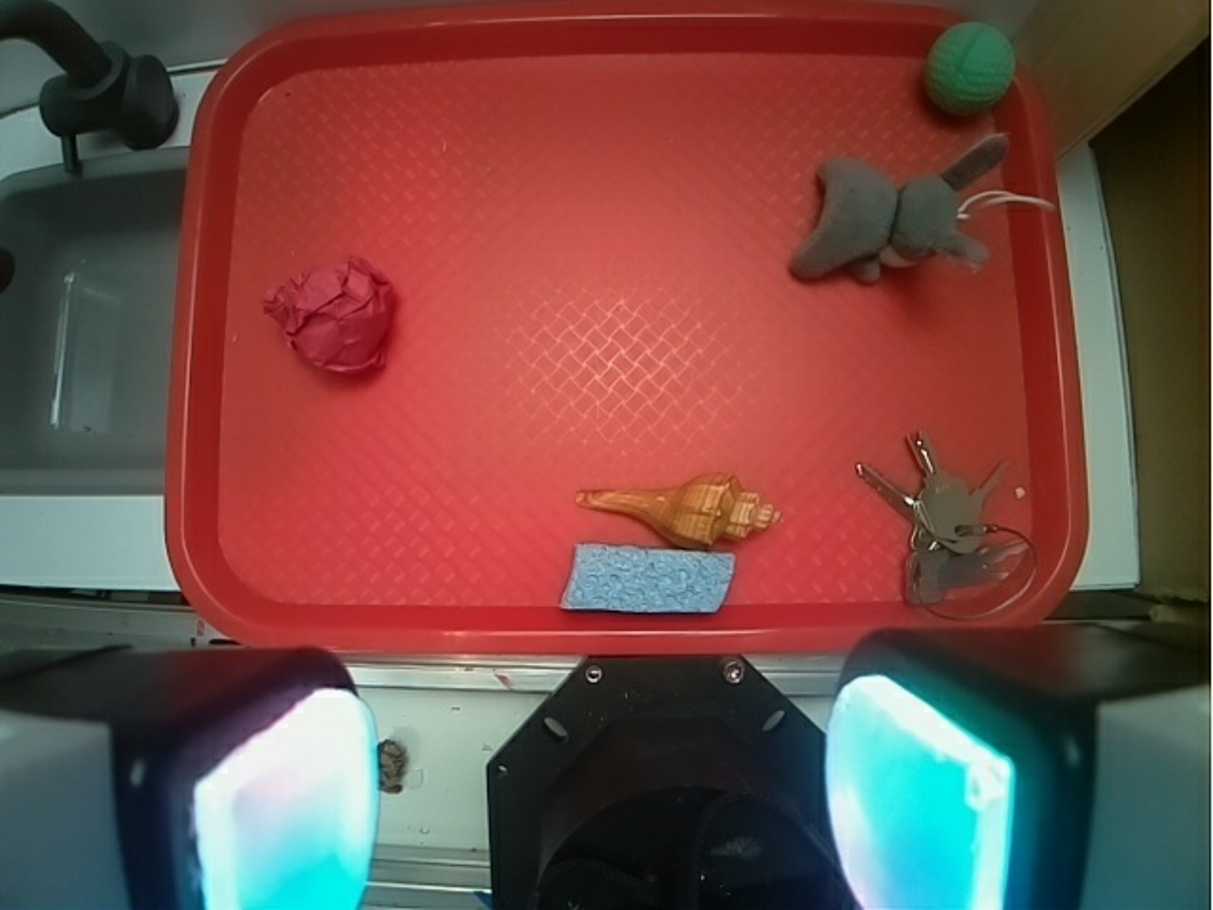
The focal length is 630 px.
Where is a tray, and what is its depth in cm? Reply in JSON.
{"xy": [579, 188], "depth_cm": 30.1}
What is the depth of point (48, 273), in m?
0.308
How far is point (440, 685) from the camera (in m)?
0.280
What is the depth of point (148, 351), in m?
0.302
